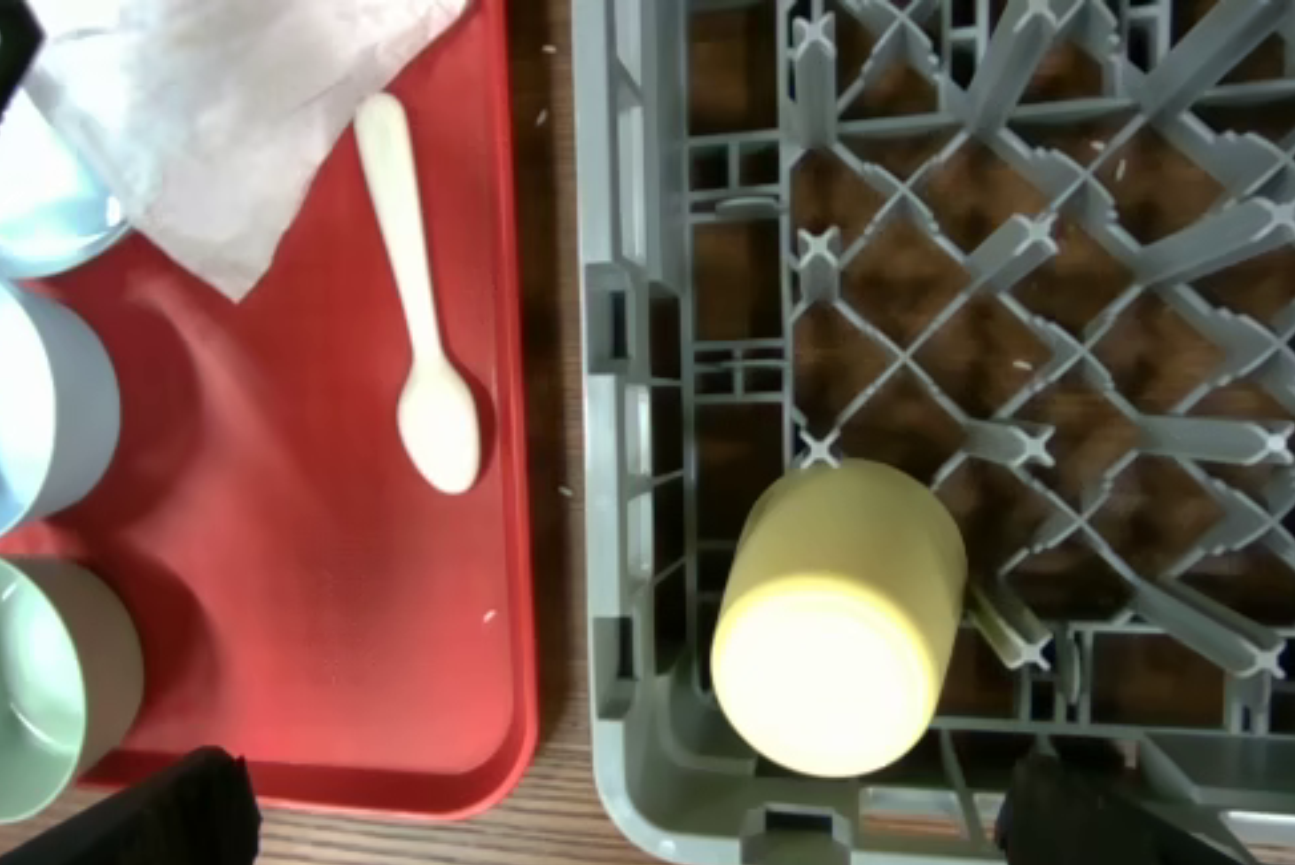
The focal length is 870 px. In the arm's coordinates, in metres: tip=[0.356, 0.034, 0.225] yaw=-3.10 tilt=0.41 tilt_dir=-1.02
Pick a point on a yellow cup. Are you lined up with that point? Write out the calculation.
Yellow cup: at (838, 616)
Spot straight below the gripper: (733, 570)
Error right in the image ≈ 0.027 m
Error up in the image ≈ -0.008 m
Image right, in the arm's axes = (cos(yaw), sin(yaw)) = (cos(-3.10), sin(-3.10)) = (-0.999, -0.042)
Image up, in the arm's axes = (-sin(yaw), cos(yaw)) = (0.042, -0.999)
Move = error right × image right + error up × image up = 0.027 × (-0.999, -0.042) + (-0.008) × (0.042, -0.999) = (-0.027, 0.007) m
New position = tip + move = (0.356, 0.034) + (-0.027, 0.007) = (0.329, 0.041) m
Distance to move = √((-0.027)² + 0.007²) = 0.028 m
Lined up (within 0.02 m)? 0.028 ≥ 0.02, so no
